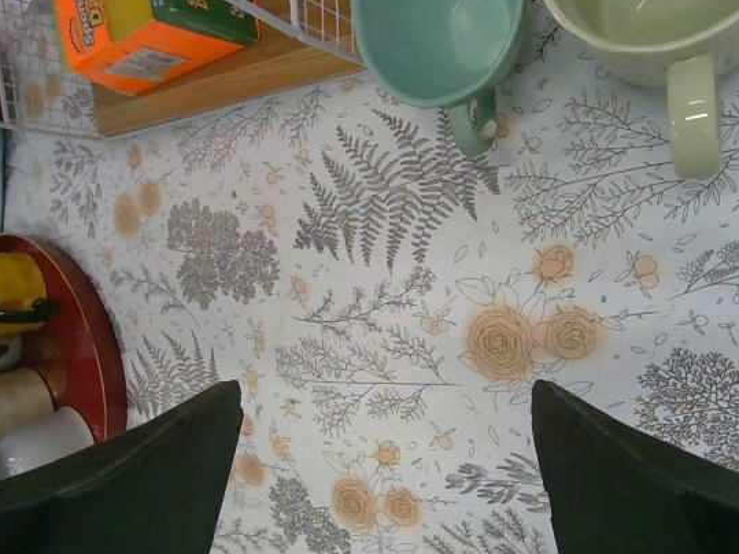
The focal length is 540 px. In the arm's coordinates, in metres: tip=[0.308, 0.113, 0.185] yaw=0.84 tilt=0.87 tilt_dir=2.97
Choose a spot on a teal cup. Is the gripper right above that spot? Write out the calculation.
Teal cup: pixel (439, 47)
Going straight down, the gripper lands at: (560, 312)
Error right in the picture ≈ -0.067 m
Error up in the picture ≈ 0.142 m
Picture right, in the arm's axes = (cos(yaw), sin(yaw)) = (cos(0.84), sin(0.84)) = (0.667, 0.745)
Picture up, in the arm's axes = (-sin(yaw), cos(yaw)) = (-0.745, 0.667)
Move = error right * picture right + error up * picture up = -0.067 * (0.667, 0.745) + 0.142 * (-0.745, 0.667) = (-0.150, 0.045) m
Target = tip + move = (0.308, 0.113) + (-0.150, 0.045) = (0.158, 0.158) m
Distance to move = sqrt((-0.150)^2 + 0.045^2) = 0.157 m
Lined up (within 0.02 m)? 0.157 >= 0.02, so no
